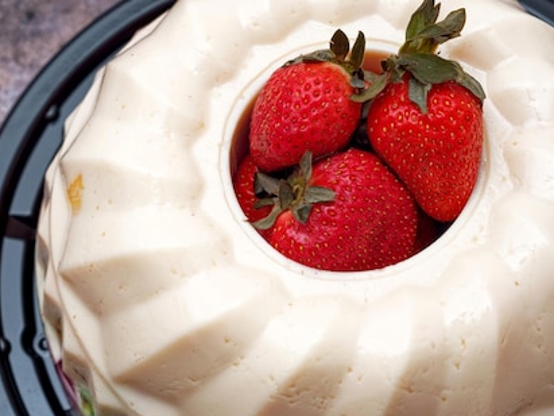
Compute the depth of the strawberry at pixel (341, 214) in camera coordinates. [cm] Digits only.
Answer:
49.8
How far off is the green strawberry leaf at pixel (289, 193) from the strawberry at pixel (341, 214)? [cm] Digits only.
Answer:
1.8
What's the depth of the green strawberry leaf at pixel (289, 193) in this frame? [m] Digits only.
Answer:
0.502
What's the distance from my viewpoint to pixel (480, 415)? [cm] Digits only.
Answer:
50.1
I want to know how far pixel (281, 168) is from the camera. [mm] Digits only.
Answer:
514
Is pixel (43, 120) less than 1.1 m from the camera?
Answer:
Yes.
